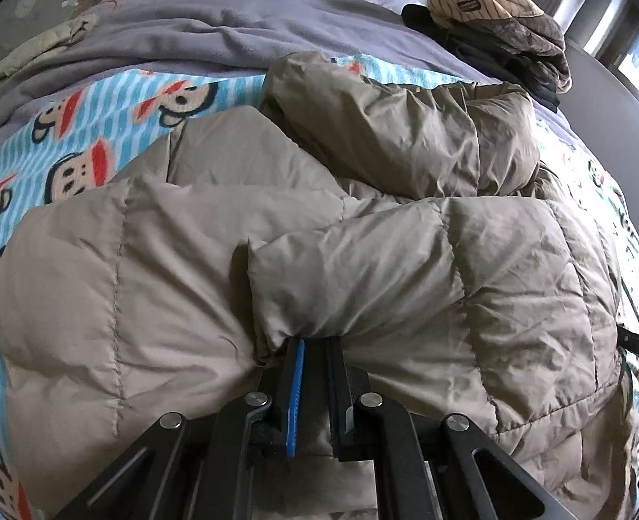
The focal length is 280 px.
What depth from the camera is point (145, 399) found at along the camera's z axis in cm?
7.3

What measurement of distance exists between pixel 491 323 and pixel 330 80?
6.13 inches

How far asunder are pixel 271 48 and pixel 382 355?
0.322m

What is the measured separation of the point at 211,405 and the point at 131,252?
65 mm

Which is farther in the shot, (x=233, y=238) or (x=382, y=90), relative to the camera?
(x=382, y=90)

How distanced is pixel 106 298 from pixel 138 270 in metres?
0.017

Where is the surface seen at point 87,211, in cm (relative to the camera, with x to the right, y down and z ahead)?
(-10.5, -2.4, 9.2)

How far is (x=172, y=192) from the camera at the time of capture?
0.330ft

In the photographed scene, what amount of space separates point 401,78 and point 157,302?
1.017ft

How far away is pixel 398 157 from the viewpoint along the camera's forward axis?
0.460 ft

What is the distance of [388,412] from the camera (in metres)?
0.065

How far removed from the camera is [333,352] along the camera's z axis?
3.76 inches

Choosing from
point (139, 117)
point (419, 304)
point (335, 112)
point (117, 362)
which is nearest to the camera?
point (117, 362)

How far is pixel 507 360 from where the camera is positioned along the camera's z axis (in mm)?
100

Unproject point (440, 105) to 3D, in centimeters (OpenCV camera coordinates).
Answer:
(8.3, -10.7, 15.7)

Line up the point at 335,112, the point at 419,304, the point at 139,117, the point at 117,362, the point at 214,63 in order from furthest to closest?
1. the point at 214,63
2. the point at 139,117
3. the point at 335,112
4. the point at 419,304
5. the point at 117,362

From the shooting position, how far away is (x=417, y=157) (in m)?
0.141

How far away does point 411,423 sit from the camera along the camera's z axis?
0.060 meters

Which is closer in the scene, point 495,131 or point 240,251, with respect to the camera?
point 240,251

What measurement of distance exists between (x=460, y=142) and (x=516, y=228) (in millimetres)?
64

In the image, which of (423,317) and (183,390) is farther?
(423,317)

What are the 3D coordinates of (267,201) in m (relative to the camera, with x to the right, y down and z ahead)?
(-0.022, -0.024, 0.113)

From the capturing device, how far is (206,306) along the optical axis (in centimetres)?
9.2
